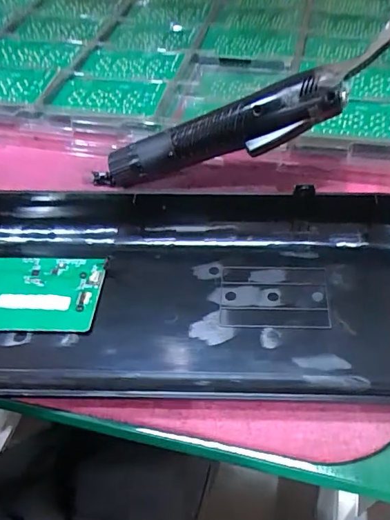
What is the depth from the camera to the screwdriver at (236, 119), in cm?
35.5
